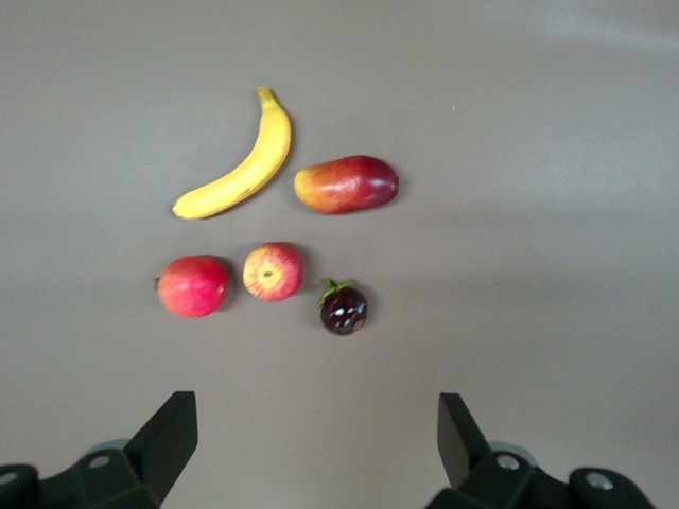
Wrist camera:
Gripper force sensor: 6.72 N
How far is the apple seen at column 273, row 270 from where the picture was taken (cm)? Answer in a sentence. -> The distance from the camera to the apple seen at column 273, row 270 is 47.7 cm.
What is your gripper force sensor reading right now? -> It reads 6.72 N
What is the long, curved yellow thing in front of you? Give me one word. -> Banana
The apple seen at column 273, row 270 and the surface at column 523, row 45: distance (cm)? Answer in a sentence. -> The apple seen at column 273, row 270 and the surface at column 523, row 45 sit about 39.9 cm from each other.
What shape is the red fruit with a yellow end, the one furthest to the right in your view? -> A smooth, elongated oval
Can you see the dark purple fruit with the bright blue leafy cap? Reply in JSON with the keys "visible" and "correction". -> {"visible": true, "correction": "The leafy cap on the dark purple fruit is green, not bright blue."}
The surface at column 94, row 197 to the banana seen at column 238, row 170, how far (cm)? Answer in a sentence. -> The Euclidean distance from the surface at column 94, row 197 to the banana seen at column 238, row 170 measures 20.5 cm.
